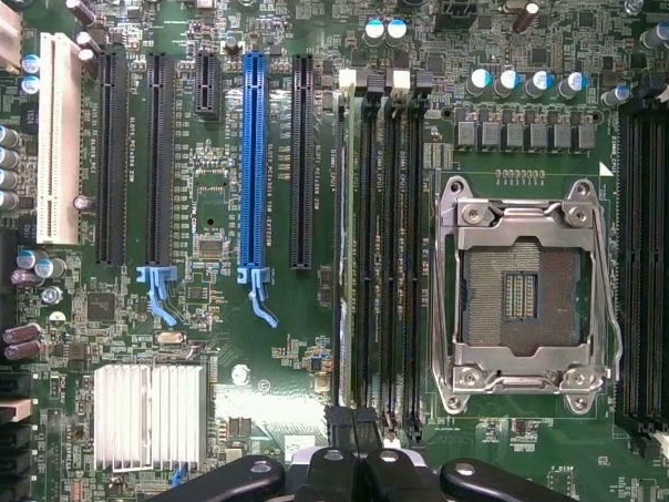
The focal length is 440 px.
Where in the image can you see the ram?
(351, 254)

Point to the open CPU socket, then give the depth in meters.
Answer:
[522, 293], 0.189 meters

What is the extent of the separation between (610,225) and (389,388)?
12.2 cm

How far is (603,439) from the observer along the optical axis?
191 mm

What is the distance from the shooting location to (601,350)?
0.616 ft

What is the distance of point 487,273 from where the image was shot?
0.618 feet

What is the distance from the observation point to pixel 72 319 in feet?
0.614

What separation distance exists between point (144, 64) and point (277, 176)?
0.251 ft

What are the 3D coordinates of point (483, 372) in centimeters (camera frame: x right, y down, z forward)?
(6.4, 5.2, 18.5)

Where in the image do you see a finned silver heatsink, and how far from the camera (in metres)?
[151,417], 0.179 metres

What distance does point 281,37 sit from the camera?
19.2 centimetres

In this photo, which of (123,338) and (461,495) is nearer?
(461,495)

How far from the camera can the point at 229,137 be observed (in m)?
0.191

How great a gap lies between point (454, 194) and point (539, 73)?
6.2 centimetres

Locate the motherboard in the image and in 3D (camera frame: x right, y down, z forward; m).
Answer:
(220, 354), at (-0.049, 0.045, 0.188)

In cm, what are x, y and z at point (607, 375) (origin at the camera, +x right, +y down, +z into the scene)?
(11.8, 5.4, 18.7)

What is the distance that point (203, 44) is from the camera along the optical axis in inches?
7.54

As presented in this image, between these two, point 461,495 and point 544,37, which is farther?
point 544,37

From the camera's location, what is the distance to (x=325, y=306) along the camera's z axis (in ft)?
0.622

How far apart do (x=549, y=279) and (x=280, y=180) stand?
0.409 ft
